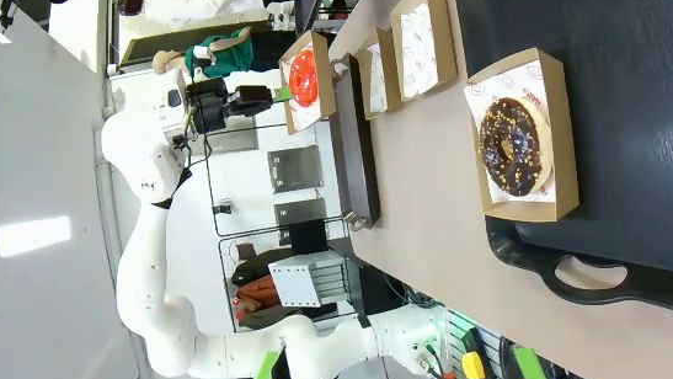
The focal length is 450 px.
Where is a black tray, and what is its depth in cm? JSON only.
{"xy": [607, 3], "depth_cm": 28.0}
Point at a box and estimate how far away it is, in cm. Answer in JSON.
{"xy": [434, 60], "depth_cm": 56.6}
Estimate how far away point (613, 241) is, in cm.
33.2
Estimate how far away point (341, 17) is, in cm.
290.8
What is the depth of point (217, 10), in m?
1.930
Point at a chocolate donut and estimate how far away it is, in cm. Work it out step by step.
Location: (508, 131)
Opposite edges: (504, 98), (516, 196)
Size in pixels = sqrt((516 - 504)**2 + (196 - 98)**2) = 99 px
Physical size ~ 9.2 cm
Distance = focal length * physical size / size in pixels = 450 * 9.2 / 99 = 41.8 cm
